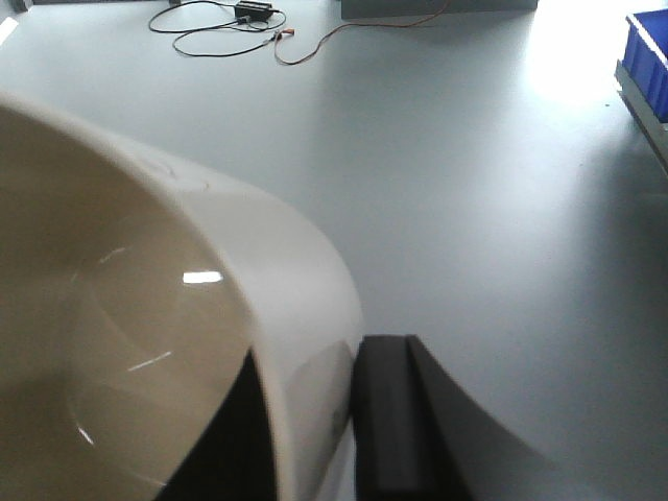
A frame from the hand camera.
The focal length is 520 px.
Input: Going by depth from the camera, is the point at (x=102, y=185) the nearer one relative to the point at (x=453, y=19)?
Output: Yes.
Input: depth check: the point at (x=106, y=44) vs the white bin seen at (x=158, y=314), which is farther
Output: The point at (x=106, y=44).
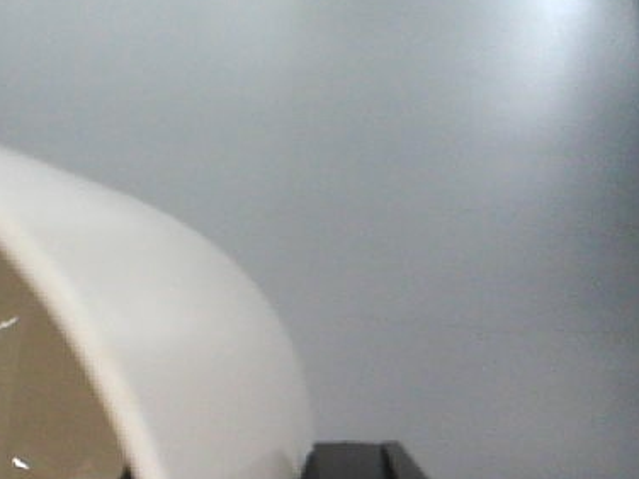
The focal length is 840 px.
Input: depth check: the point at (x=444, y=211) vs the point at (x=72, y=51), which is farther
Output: The point at (x=72, y=51).
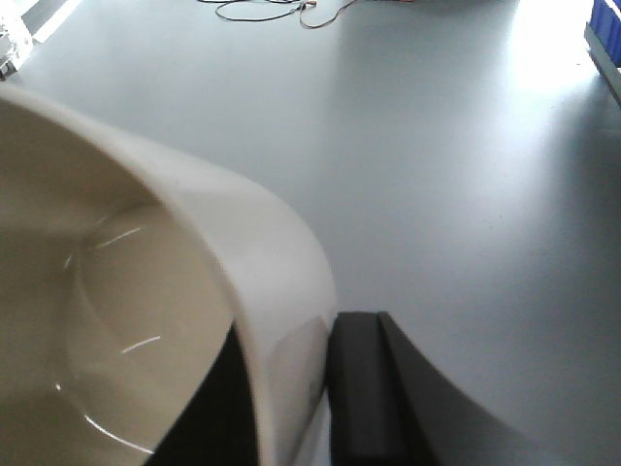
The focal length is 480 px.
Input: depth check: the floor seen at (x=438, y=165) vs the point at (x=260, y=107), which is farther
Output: The point at (x=260, y=107).
